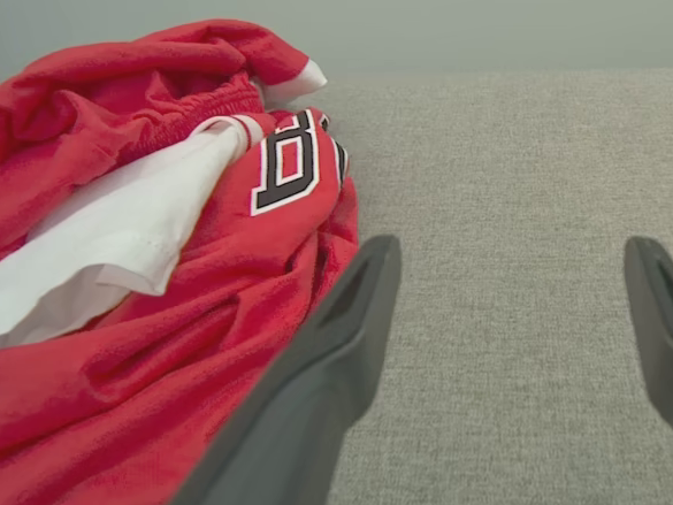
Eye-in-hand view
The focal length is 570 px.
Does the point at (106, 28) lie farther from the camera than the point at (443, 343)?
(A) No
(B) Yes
B

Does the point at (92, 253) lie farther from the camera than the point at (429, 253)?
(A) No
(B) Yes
A

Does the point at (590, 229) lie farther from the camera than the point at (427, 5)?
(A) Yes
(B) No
B

